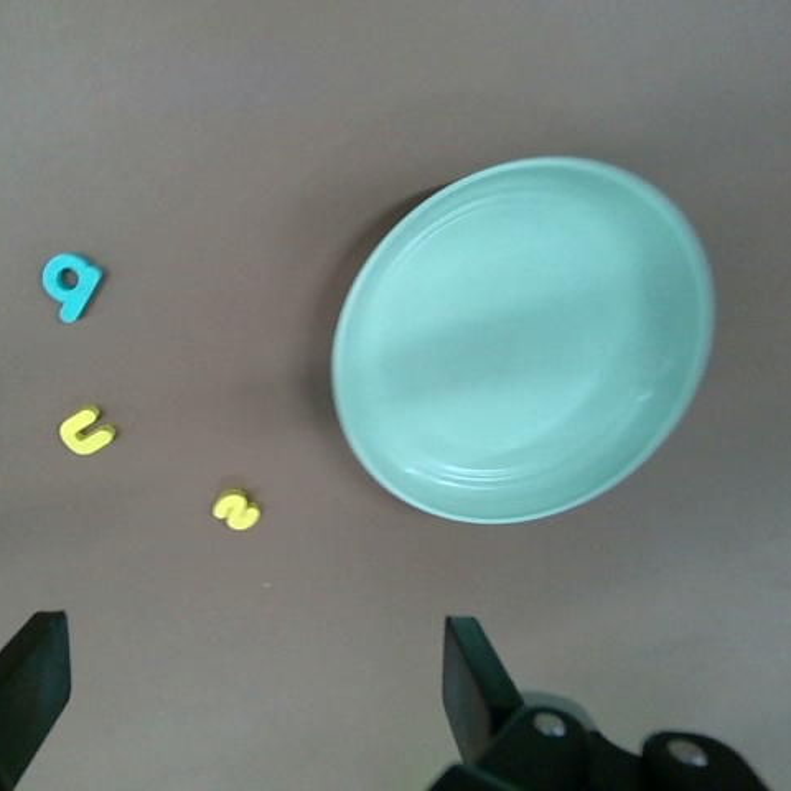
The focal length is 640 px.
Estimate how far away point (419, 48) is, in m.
0.293
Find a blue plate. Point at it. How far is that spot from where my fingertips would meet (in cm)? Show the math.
Where the fingertips would meet: at (261, 630), depth ≈ 16.4 cm
Blue plate: at (521, 346), depth ≈ 35.1 cm
Forward = object depth - fingertip depth = 35.1 - 16.4 = 18.7 cm
Right of the fingertips ≈ 13.1 cm
Down from the fingertips ≈ -8.8 cm
Straight-line distance = sqrt(forward^2 + right^2 + down^2) = sqrt(18.7^2 + 13.1^2 + (-8.8)^2) = 24.5 cm
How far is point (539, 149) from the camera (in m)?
0.315
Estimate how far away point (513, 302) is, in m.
0.341
